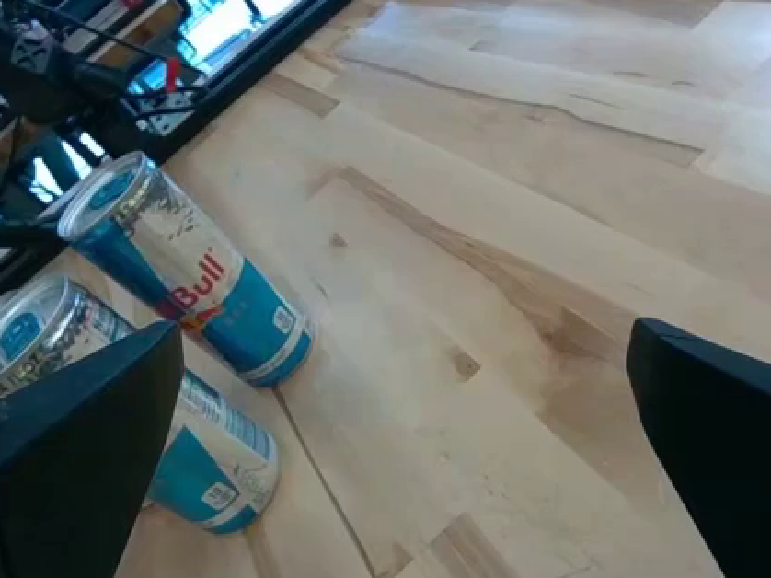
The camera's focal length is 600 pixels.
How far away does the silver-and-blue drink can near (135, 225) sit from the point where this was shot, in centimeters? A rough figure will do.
The depth is 26cm.

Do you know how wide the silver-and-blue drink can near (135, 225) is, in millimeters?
Something like 48mm.

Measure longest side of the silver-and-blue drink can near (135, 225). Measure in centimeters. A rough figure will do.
Roughly 14cm.

